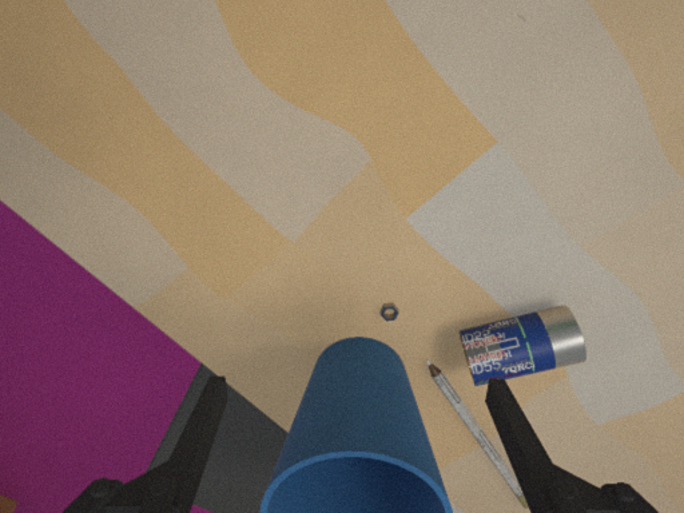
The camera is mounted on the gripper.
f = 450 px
How far is it from the cup at (357, 422) over to the pencil at (477, 432) in meters? Return JSON.
Answer: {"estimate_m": 0.135}
How far is the battery at (523, 345) away from the nut at (389, 315) in meters? Return JSON.
Answer: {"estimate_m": 0.076}
In three-dimensional space, how far apart are point (74, 494) and point (645, 214) in meters? Return JSON.
Answer: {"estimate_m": 1.573}
Give the depth of the nut at (389, 315) relative to the camera. [meters] Return JSON.
Answer: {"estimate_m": 0.275}
Quick check: how far is point (63, 84) from point (201, 177) in meters? Return JSON.
Answer: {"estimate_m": 0.081}
What's the depth to the battery at (523, 345) in meters? Return JSON.
Answer: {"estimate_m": 0.246}
